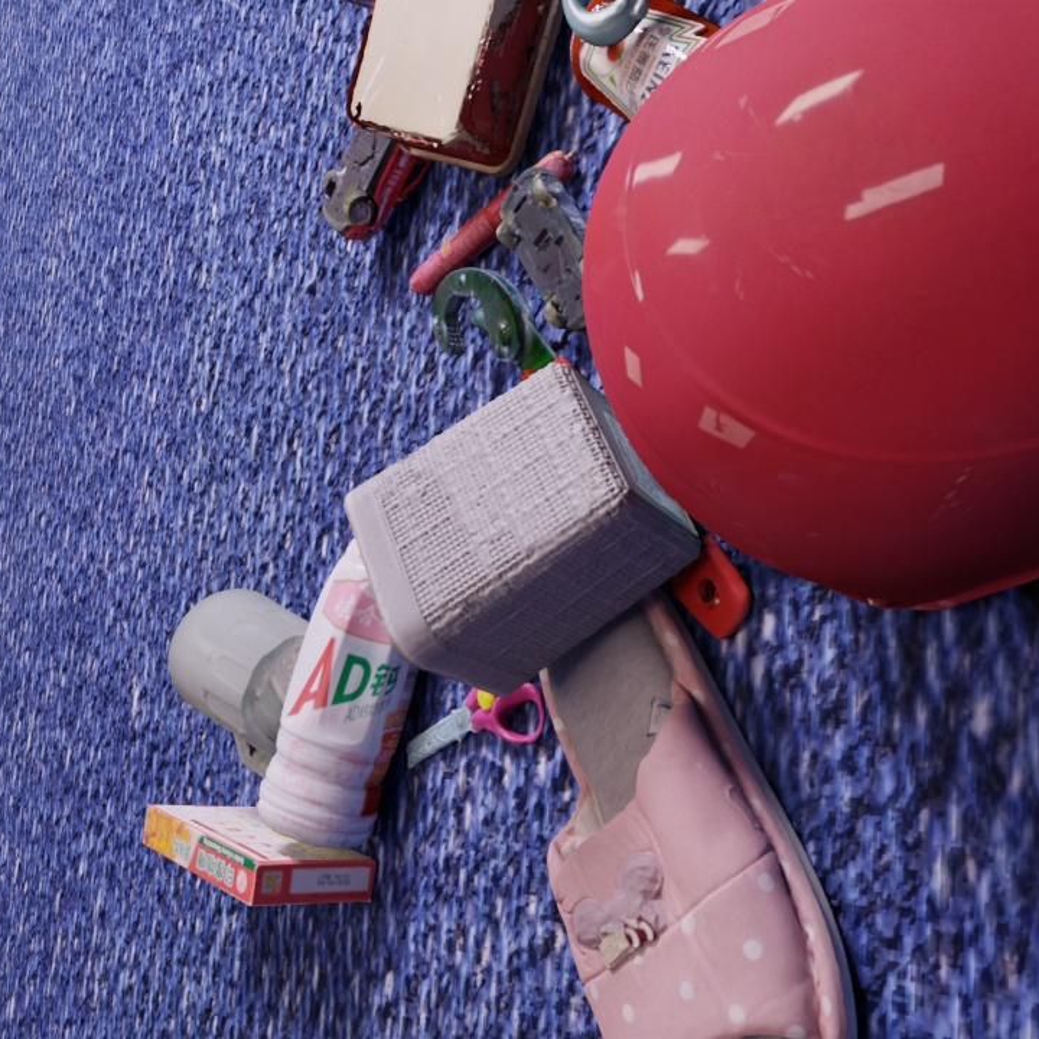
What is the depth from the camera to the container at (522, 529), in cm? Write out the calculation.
Edges: (385, 626), (634, 451)
Physical size across the line of sight ≈ 12.9 cm
Size in pixels = √((634 − 385)² + (626 − 451)²) = 304 px
Focal length ≈ 1320 px
Depth = focal length × physical size ÷ size in pixels = 1320 × 12.9 ÷ 304 = 56.0 cm
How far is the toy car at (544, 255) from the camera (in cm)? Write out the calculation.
Edges: (504, 197), (584, 326)
Physical size across the line of sight ≈ 7.7 cm
Size in pixels = √((584 − 504)² + (326 − 197)²) = 152 px
Depth = focal length × physical size ÷ size in pixels = 1320 × 7.7 ÷ 152 = 66.9 cm
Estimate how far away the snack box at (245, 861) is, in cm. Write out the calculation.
Edges: (148, 806), (370, 899)
Physical size across the line of sight ≈ 14.3 cm
Size in pixels = √((370 − 148)² + (899 − 806)²) = 241 px
Depth = focal length × physical size ÷ size in pixels = 1320 × 14.3 ÷ 241 = 78.3 cm
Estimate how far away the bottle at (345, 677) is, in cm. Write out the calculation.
Edges: (357, 546), (281, 834)
Physical size across the line of sight ≈ 16.7 cm
Size in pixels = √((357 − 281)² + (834 − 546)²) = 298 px
Depth = focal length × physical size ÷ size in pixels = 1320 × 16.7 ÷ 298 = 74.0 cm
